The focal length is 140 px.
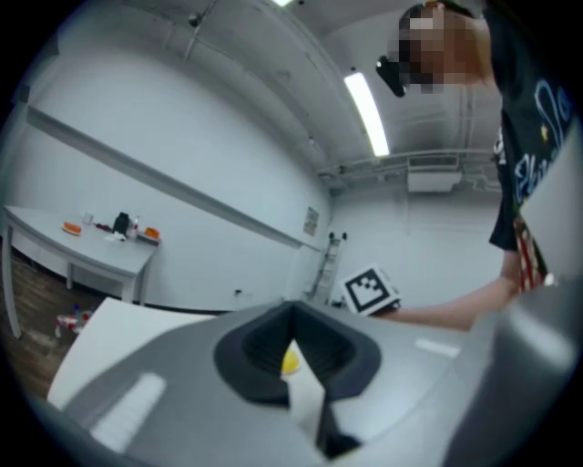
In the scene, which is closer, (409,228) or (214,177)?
(214,177)

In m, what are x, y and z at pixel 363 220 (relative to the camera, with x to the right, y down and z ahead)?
(1.575, -0.290, 2.873)

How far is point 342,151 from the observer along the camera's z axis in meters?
2.442

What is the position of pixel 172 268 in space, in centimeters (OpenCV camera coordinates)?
(-134.3, 39.7, 122.6)

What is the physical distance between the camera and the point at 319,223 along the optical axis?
3.127 metres

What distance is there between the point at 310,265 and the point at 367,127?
2733 mm

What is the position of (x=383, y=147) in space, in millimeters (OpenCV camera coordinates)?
(1298, -1223, 1555)

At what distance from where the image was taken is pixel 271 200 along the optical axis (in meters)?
2.101

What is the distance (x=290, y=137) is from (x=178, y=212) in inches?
84.27

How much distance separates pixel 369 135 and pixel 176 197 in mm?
2502

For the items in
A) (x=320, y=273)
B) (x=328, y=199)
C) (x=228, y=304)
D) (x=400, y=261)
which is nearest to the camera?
(x=228, y=304)

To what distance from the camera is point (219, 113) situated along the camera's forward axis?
52.67 inches

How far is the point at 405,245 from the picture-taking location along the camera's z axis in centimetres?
215.8

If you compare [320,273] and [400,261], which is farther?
[320,273]

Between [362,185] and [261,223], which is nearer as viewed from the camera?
[261,223]

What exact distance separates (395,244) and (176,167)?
11.662ft

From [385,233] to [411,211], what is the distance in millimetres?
722

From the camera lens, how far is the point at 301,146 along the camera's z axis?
234.7 cm

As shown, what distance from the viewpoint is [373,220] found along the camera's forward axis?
2.710 metres

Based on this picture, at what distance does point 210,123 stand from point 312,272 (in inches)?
129.20

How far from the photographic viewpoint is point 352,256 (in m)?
2.778

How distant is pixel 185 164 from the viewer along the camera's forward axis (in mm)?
1185

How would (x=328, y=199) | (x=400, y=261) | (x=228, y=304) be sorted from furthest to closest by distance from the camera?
(x=328, y=199) > (x=400, y=261) > (x=228, y=304)
